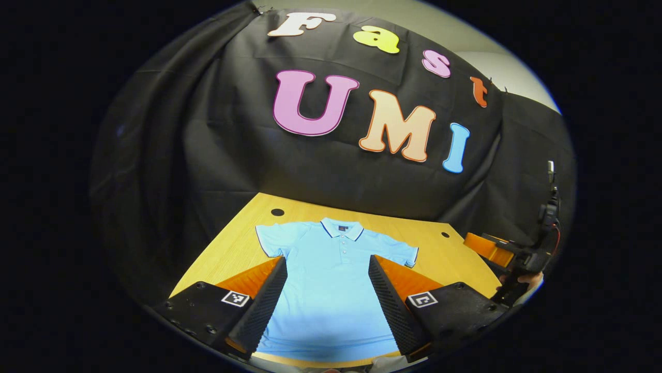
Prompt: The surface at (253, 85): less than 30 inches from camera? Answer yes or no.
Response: Yes.

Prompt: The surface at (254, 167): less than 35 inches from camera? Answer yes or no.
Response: Yes.

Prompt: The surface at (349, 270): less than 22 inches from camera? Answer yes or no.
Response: Yes.

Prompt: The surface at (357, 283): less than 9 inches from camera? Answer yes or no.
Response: No.

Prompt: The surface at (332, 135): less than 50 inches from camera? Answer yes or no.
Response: Yes.

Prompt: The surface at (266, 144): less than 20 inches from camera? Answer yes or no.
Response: No.

